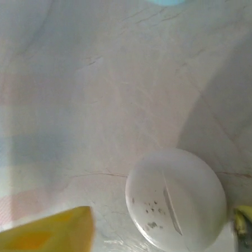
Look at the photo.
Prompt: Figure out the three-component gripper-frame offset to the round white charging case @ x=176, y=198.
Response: Right: 0.5 centimetres, up: 1.3 centimetres and back: 0.2 centimetres

